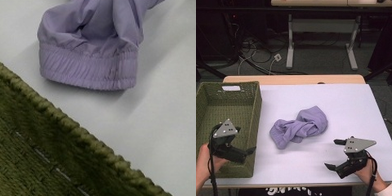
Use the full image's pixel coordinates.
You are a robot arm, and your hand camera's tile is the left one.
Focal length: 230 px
**Question:** Depth estimate for the garment at column 106, row 26, please.
a: 0.13 m
b: 0.24 m
**Answer:** b

**Question:** If you measured from the camera, how much farther would the spot at pixel column 2, row 103 be than the spot at pixel column 129, row 170?
a: 0.03 m
b: 0.05 m
c: 0.08 m
d: 0.12 m
**Answer:** c

**Question:** Give the depth of the spot at pixel column 98, row 89 relative to the camera.
a: 0.14 m
b: 0.25 m
c: 0.44 m
**Answer:** b

**Question:** Measured from the camera, is the spot at pixel column 135, row 149 farther than the spot at pixel column 105, row 163?
a: No
b: Yes
**Answer:** b

**Question:** the depth at the spot at pixel column 181, row 58?
a: 0.30 m
b: 1.07 m
c: 0.56 m
**Answer:** a

**Question:** i need the depth for the spot at pixel column 52, row 9
a: 0.14 m
b: 0.40 m
c: 0.08 m
d: 0.24 m
**Answer:** d

